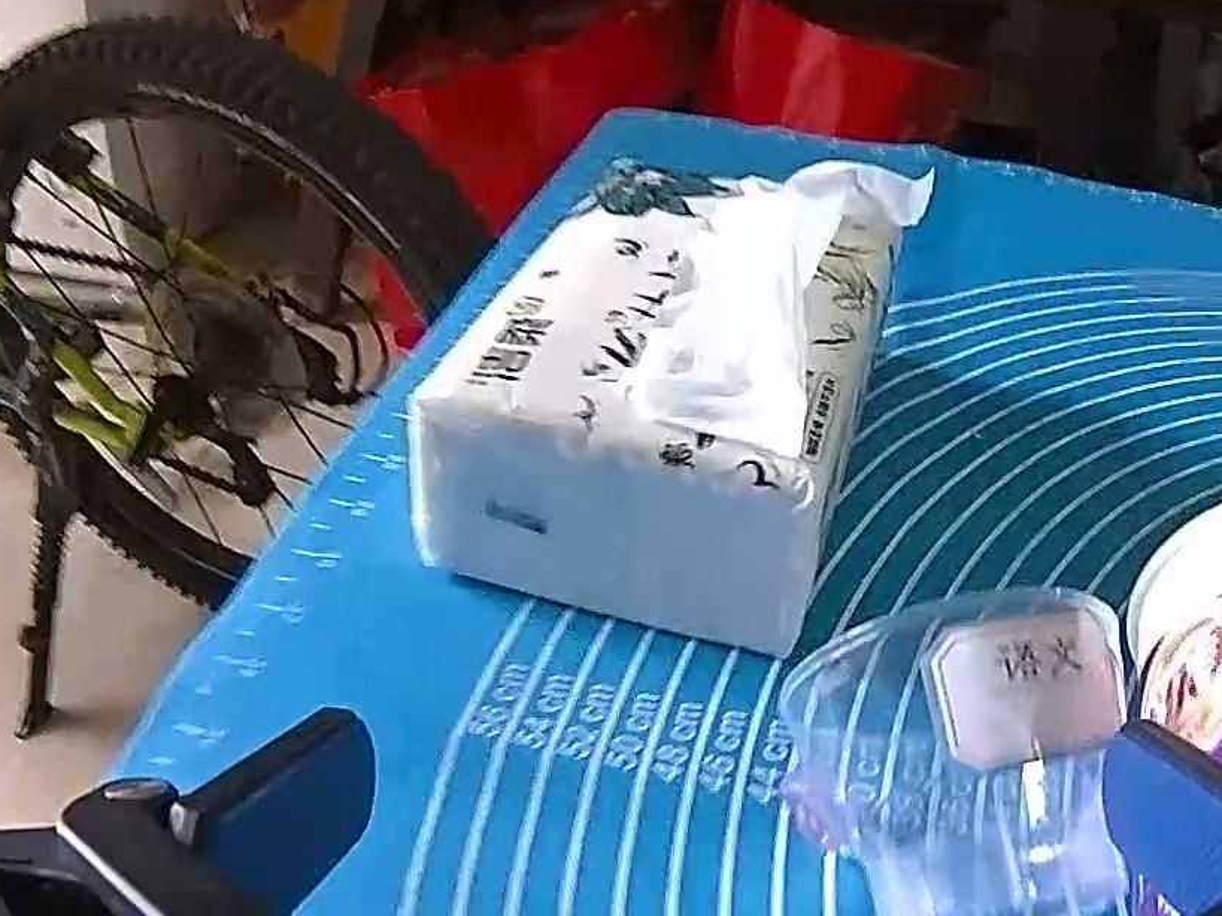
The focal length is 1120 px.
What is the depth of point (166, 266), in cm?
63.1
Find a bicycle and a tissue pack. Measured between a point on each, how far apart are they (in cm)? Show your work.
Bicycle: at (167, 376), depth: about 59.6 cm
Tissue pack: at (575, 470), depth: about 21.4 cm
Difference across the image: about 31.4 cm
Depth difference = 59.6 - 21.4 = 38.2 cm
Distance = sqrt(difference across the image^2 + depth difference^2) = sqrt(31.4^2 + 38.2^2) = 49.4 cm
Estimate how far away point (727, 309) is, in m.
0.234
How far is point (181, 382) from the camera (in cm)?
59.8
